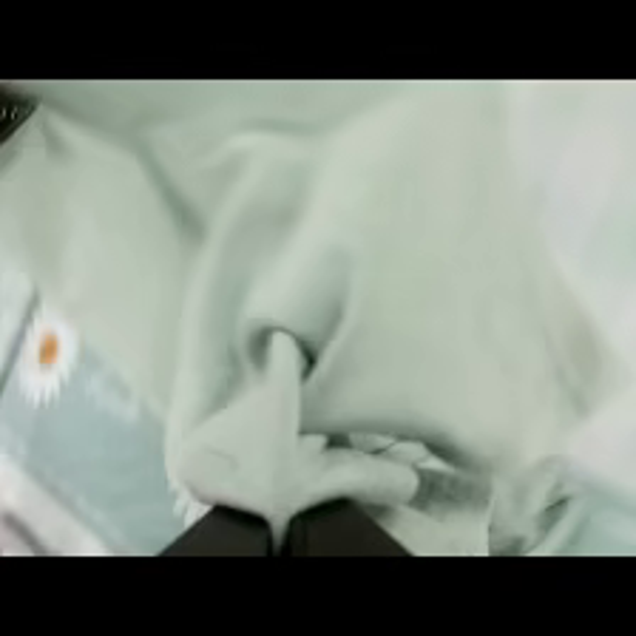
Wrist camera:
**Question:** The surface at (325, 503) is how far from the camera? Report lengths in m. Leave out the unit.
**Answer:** 0.159

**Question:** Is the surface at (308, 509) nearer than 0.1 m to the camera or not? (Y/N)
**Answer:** N

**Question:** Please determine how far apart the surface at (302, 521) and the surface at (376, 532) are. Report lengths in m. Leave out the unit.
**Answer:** 0.019

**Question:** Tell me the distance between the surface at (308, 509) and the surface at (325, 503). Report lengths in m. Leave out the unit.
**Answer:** 0.005

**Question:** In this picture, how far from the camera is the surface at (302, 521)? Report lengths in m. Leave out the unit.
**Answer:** 0.154

